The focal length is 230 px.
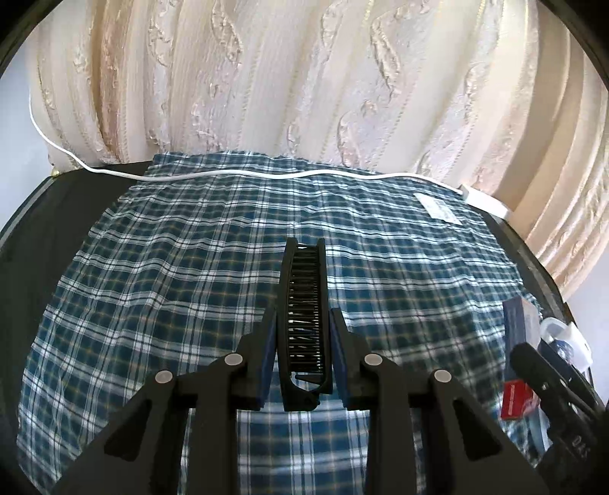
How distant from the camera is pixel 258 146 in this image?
0.373 m

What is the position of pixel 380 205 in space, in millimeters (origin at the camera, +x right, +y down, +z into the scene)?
(120, -73, 328)

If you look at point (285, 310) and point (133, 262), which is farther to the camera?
point (133, 262)

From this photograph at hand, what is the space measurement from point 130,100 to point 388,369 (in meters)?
0.475

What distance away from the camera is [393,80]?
0.274 meters

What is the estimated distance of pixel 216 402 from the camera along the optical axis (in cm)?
5.7

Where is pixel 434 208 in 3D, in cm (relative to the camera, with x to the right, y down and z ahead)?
(24.0, -8.2, 36.0)

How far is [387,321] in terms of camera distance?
0.190 metres

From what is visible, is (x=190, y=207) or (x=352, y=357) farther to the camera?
(x=190, y=207)

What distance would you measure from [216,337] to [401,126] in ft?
1.358

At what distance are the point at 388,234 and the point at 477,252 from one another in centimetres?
16.8

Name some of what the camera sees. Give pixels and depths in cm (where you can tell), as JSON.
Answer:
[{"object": "card box", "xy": [518, 395]}, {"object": "blue plaid cloth", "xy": [170, 265], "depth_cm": 19.7}, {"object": "black folding comb", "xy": [303, 324], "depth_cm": 11.0}]

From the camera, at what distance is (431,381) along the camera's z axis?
0.202 ft

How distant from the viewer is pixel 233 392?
6.6 cm

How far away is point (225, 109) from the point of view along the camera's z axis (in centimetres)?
31.0

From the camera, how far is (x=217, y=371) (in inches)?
2.81

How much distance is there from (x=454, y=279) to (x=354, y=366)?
0.233m

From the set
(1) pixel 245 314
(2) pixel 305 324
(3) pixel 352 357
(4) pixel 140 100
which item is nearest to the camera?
(3) pixel 352 357
